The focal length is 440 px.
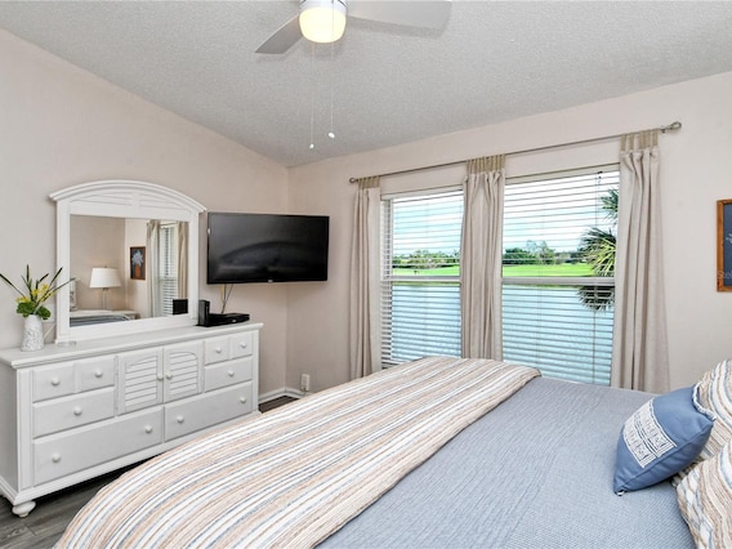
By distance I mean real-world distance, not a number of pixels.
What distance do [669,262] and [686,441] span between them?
183 centimetres

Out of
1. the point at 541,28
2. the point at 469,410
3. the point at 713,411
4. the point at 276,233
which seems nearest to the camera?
the point at 713,411

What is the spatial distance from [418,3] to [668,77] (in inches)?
69.3

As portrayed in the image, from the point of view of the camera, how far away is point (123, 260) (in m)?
3.06

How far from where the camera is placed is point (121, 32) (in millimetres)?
2487

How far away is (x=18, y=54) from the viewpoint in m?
2.58

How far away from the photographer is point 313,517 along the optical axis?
0.97 m

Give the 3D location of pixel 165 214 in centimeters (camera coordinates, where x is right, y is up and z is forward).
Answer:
(-154, 46, 330)

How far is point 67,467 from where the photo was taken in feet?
8.00

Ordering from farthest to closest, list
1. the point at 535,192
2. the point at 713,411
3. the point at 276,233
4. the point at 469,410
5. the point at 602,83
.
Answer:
1. the point at 276,233
2. the point at 535,192
3. the point at 602,83
4. the point at 469,410
5. the point at 713,411

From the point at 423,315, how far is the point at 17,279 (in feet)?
9.38

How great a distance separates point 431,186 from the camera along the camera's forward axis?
3.59 metres

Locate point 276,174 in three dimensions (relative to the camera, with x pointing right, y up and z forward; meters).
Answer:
(-0.91, 1.01, 4.38)

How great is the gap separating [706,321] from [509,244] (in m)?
1.22

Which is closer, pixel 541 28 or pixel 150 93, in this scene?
pixel 541 28

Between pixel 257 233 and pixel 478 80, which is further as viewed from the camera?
pixel 257 233

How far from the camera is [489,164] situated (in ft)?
10.7

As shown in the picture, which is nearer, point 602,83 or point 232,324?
point 602,83

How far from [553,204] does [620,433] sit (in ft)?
6.40

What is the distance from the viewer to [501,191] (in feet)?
10.5

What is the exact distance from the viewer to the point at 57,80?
276 cm

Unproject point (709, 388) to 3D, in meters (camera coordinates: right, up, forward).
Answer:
(1.14, -0.38, 1.49)

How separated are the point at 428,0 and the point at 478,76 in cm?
113
